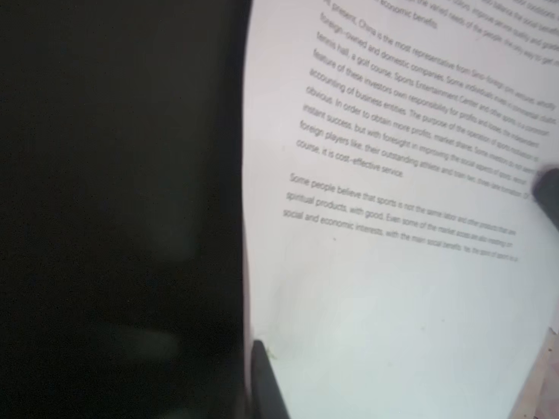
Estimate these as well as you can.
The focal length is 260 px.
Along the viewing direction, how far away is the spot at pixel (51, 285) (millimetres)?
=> 57 millimetres
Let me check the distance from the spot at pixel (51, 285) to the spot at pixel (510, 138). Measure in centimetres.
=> 19.6 centimetres
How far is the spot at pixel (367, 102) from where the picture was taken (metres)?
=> 0.108 metres
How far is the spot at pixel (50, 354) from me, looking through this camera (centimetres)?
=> 5.9 centimetres
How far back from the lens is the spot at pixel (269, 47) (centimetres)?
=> 8.5 centimetres
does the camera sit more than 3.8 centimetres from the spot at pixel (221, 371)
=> yes
